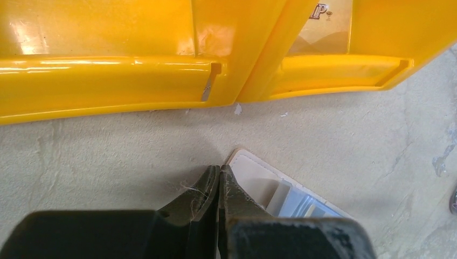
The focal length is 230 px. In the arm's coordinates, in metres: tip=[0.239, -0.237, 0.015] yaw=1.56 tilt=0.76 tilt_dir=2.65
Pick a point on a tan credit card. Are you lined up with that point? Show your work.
Tan credit card: pixel (323, 39)
Going straight down, the gripper lands at: (216, 168)
Offset right in the picture ≈ 0.076 m
Offset up in the picture ≈ 0.086 m
Picture right, in the arm's axes = (cos(yaw), sin(yaw)) = (cos(1.56), sin(1.56)) = (0.011, 1.000)
Picture up, in the arm's axes = (-sin(yaw), cos(yaw)) = (-1.000, 0.011)
Move = offset right × picture right + offset up × picture up = 0.076 × (0.011, 1.000) + 0.086 × (-1.000, 0.011) = (-0.085, 0.077) m
New position = tip + move = (0.239, -0.237) + (-0.085, 0.077) = (0.154, -0.160) m
Distance to move = √((-0.085)² + 0.077²) = 0.115 m
Lined up (within 0.02 m)? 0.115 ≥ 0.02, so no
